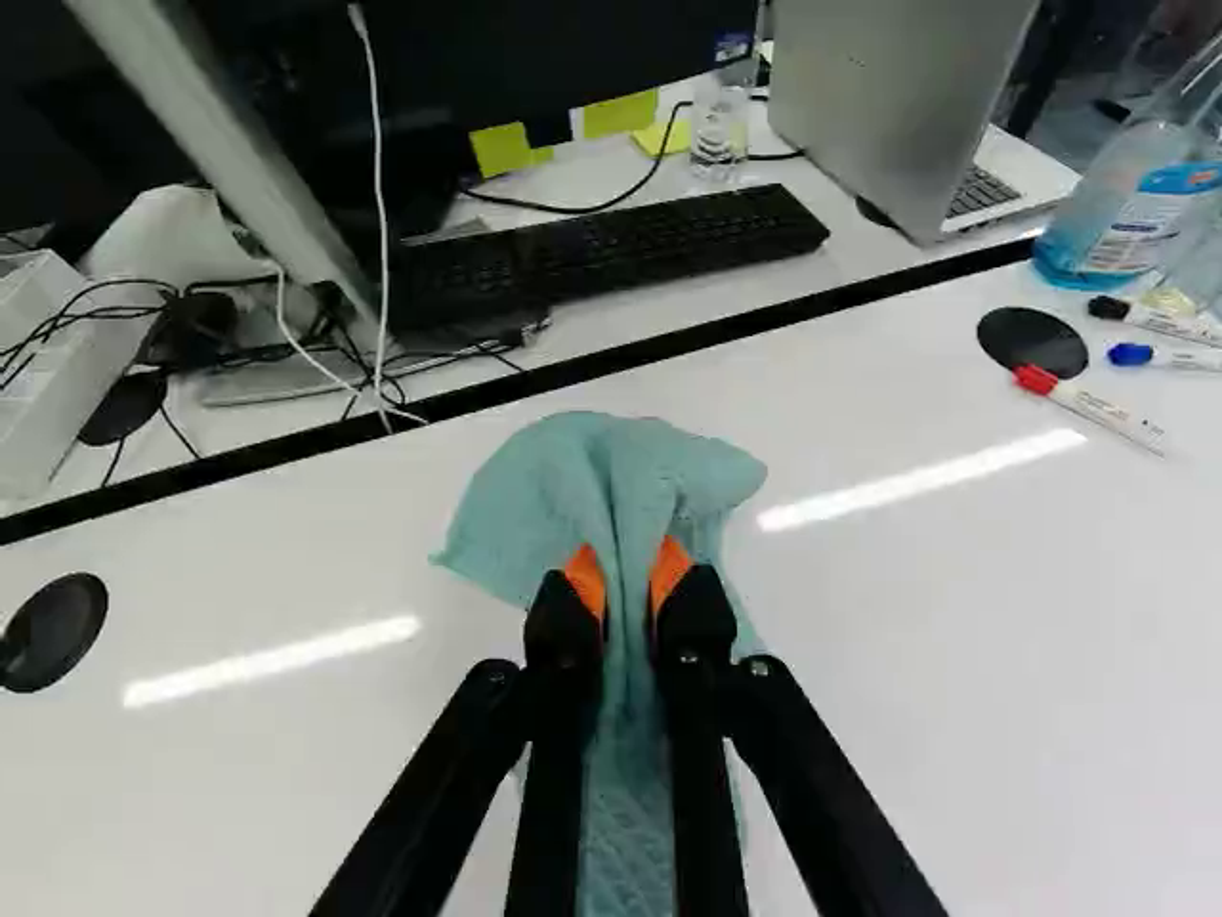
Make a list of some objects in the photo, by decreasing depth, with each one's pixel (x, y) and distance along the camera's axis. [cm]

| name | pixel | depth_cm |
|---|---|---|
| yellow sticky note | [650, 138] | 60.5 |
| clear plastic bottle | [720, 113] | 50.1 |
| black keyboard | [980, 190] | 47.6 |
| black keyboard | [524, 270] | 43.7 |
| yellow sticky note | [499, 149] | 42.9 |
| silver laptop | [892, 100] | 42.1 |
| yellow sticky note | [636, 111] | 41.8 |
| red marker | [1148, 434] | 33.1 |

